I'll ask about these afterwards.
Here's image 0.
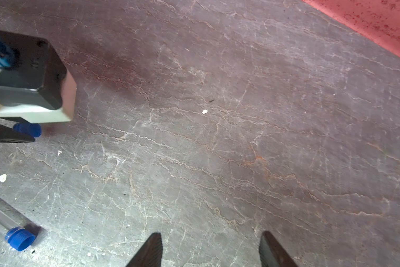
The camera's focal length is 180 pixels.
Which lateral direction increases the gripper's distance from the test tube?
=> right
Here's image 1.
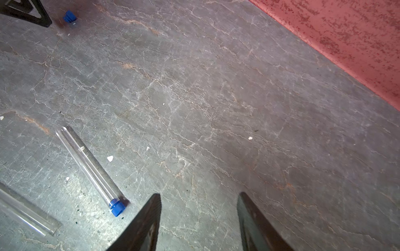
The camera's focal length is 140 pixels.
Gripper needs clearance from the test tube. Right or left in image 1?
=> right
